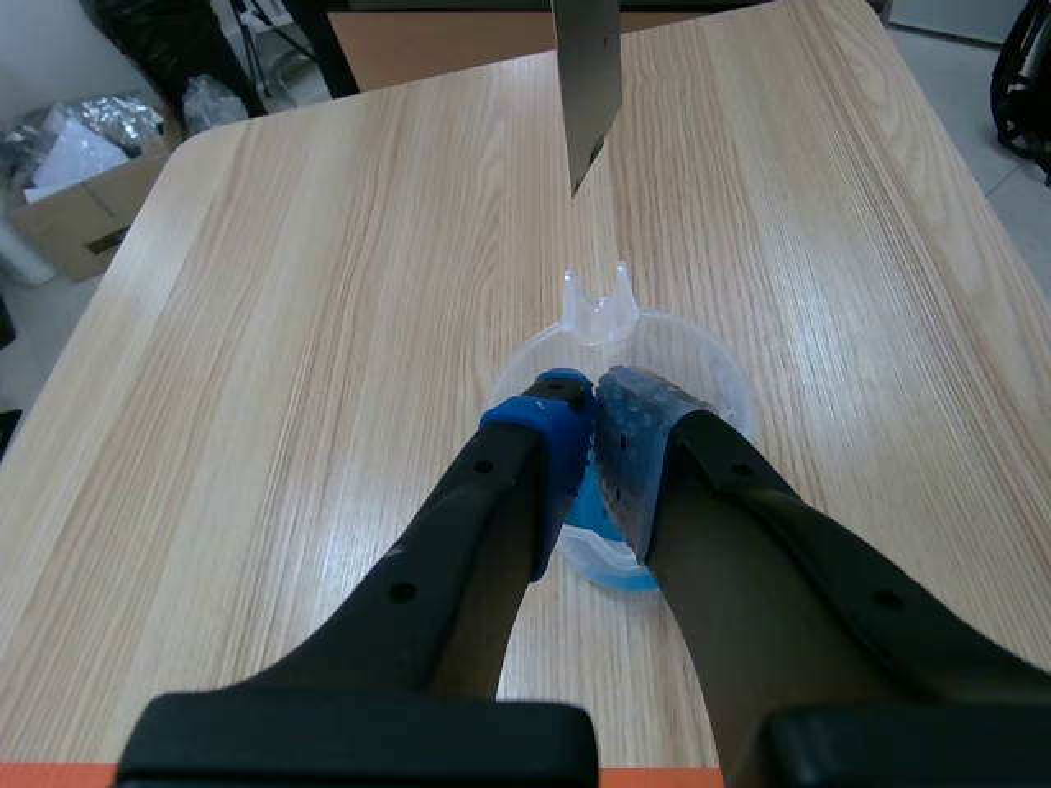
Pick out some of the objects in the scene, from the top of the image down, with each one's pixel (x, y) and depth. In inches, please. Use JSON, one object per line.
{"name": "black plastic bag", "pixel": [174, 43], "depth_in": 73.2}
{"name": "clear plastic bag", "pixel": [207, 102], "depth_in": 75.6}
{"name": "clear plastic bag", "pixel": [127, 120], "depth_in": 73.0}
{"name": "cardboard box", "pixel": [79, 229], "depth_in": 70.8}
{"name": "clear plastic cup", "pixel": [592, 337], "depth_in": 9.9}

